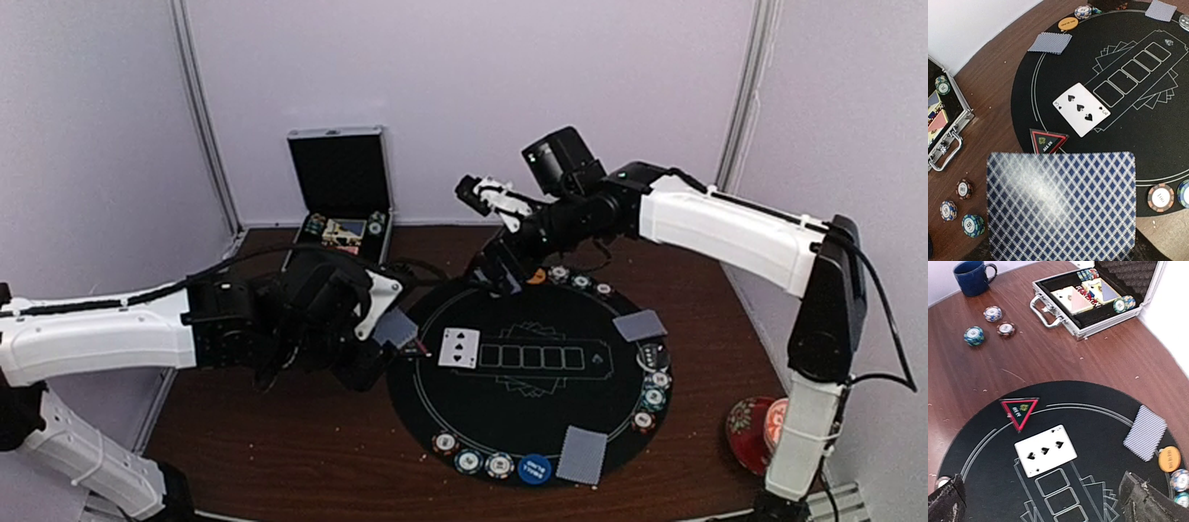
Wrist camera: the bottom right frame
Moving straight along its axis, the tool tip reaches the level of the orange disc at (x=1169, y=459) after 13.4 centimetres.
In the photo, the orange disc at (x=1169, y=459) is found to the right of the gripper.
